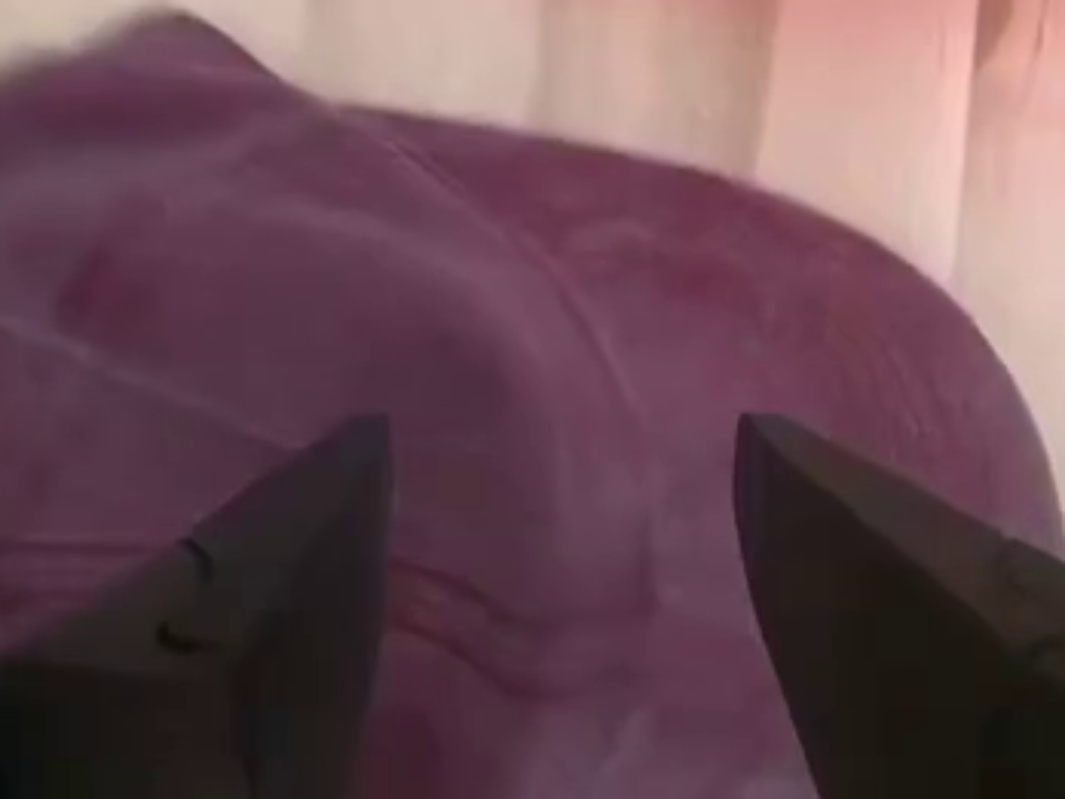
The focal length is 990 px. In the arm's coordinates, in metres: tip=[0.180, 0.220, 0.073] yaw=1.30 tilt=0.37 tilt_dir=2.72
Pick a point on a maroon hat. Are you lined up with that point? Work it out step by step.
Maroon hat: pixel (488, 368)
Spot straight below the gripper: (524, 393)
Error right in the picture ≈ -0.006 m
Error up in the picture ≈ 0.004 m
Picture right, in the arm's axes = (cos(yaw), sin(yaw)) = (cos(1.30), sin(1.30)) = (0.267, 0.964)
Picture up, in the arm's axes = (-sin(yaw), cos(yaw)) = (-0.964, 0.267)
Move = error right × picture right + error up × picture up = -0.006 × (0.267, 0.964) + 0.004 × (-0.964, 0.267) = (-0.005, -0.005) m
Goal = tip + move = (0.180, 0.220) + (-0.005, -0.005) = (0.175, 0.215) m
Length of the move = √((-0.005)² + (-0.005)²) = 0.007 m
Lined up (within 0.02 m)? 0.007 < 0.02, so yes
